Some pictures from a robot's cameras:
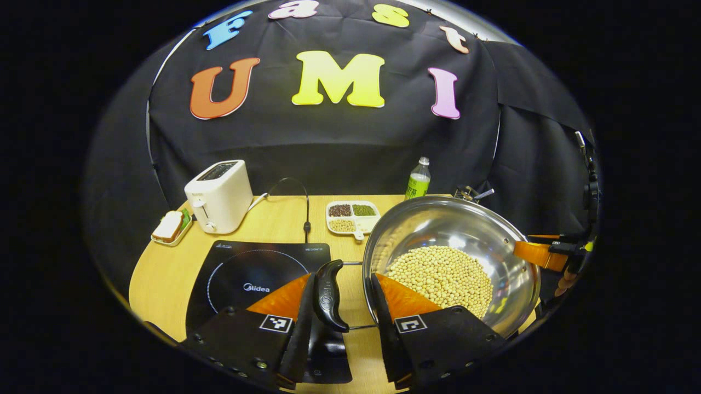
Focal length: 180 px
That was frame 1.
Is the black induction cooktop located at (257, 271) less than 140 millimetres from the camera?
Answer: nope
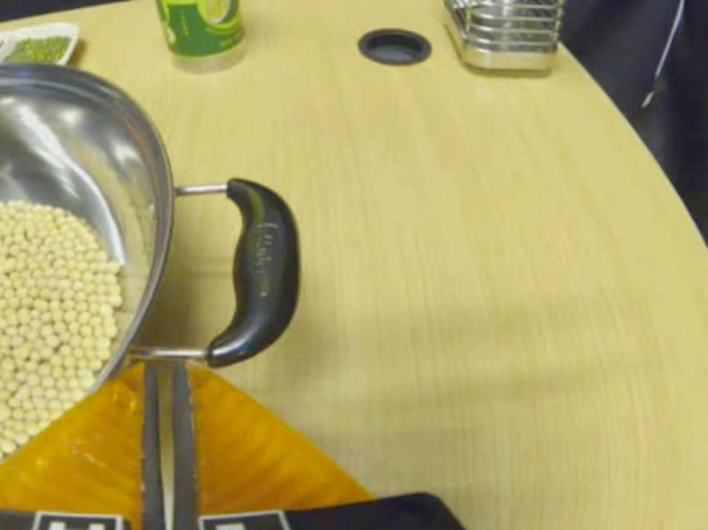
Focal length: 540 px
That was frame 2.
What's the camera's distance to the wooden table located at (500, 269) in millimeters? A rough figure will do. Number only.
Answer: 251
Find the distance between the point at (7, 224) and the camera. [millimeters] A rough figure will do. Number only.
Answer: 223
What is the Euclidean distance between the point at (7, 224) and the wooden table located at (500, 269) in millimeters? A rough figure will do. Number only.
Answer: 248
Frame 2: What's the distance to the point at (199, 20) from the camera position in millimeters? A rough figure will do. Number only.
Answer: 315
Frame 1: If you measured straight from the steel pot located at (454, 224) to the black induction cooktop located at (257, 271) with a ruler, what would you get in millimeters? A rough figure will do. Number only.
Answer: 341
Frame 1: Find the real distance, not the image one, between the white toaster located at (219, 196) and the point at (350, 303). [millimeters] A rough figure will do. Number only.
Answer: 375
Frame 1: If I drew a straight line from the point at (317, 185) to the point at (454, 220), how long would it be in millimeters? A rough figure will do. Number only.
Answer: 546
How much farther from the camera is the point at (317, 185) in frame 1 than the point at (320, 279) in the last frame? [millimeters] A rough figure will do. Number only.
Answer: 436
